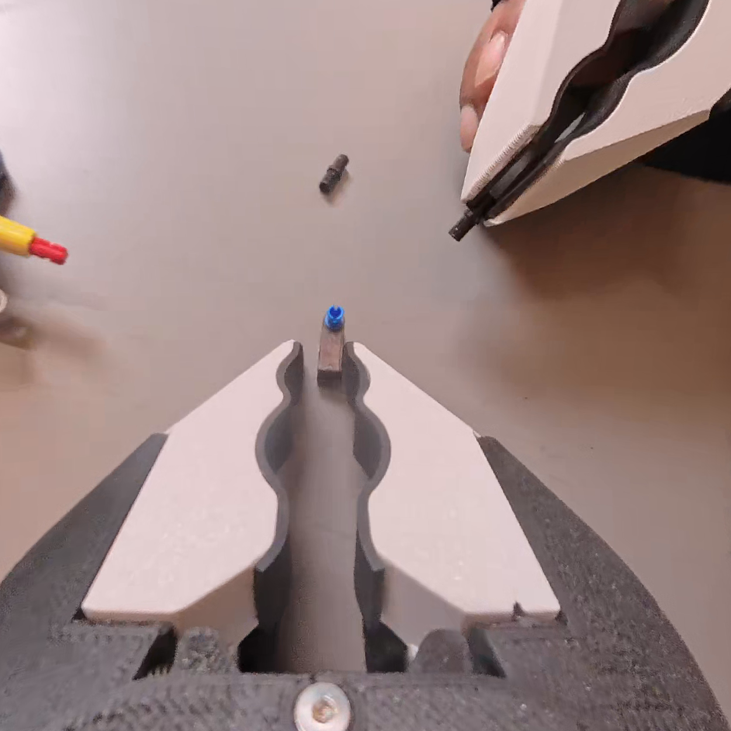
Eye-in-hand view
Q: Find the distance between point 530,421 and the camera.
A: 197mm
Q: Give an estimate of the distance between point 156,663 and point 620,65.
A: 235mm
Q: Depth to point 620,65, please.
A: 192mm
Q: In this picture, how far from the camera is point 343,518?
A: 151mm
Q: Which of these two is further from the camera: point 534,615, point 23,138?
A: point 23,138
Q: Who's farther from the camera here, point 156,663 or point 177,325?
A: point 177,325
